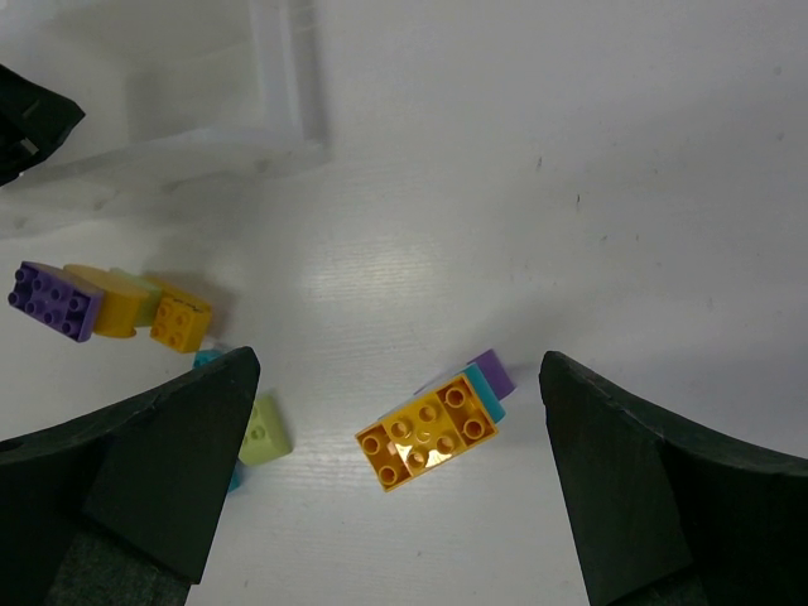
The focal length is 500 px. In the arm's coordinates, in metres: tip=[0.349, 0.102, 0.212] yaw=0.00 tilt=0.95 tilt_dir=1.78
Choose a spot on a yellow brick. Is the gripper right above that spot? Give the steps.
Yellow brick: pixel (447, 422)
Going straight down, the gripper lands at: (488, 339)
Offset right in the picture ~ -0.003 m
Offset up in the picture ~ -0.034 m
Picture right, in the arm's axes = (cos(yaw), sin(yaw)) = (cos(0.00), sin(0.00)) = (1.000, 0.000)
Picture up, in the arm's axes = (-sin(yaw), cos(yaw)) = (0.000, 1.000)
Move = offset right * picture right + offset up * picture up = -0.003 * (1.000, 0.000) + (-0.034) * (0.000, 1.000) = (-0.003, -0.034) m
Target = tip + move = (0.349, 0.102) + (-0.003, -0.034) = (0.346, 0.068) m
Distance to move = sqrt((-0.003)**2 + (-0.034)**2) = 0.034 m
Lined up (within 0.02 m)? 0.034 >= 0.02, so no
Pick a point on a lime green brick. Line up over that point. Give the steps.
Lime green brick: pixel (265, 445)
Going straight down, the gripper lands at: (488, 339)
Offset right in the picture ~ -0.159 m
Offset up in the picture ~ -0.078 m
Picture right, in the arm's axes = (cos(yaw), sin(yaw)) = (cos(0.00), sin(0.00)) = (1.000, 0.000)
Picture up, in the arm's axes = (-sin(yaw), cos(yaw)) = (0.000, 1.000)
Move = offset right * picture right + offset up * picture up = -0.159 * (1.000, 0.000) + (-0.078) * (0.000, 1.000) = (-0.159, -0.078) m
Target = tip + move = (0.349, 0.102) + (-0.159, -0.078) = (0.190, 0.024) m
Distance to move = sqrt((-0.159)**2 + (-0.078)**2) = 0.177 m
Already lined up (within 0.02 m)? 0.177 >= 0.02, so no
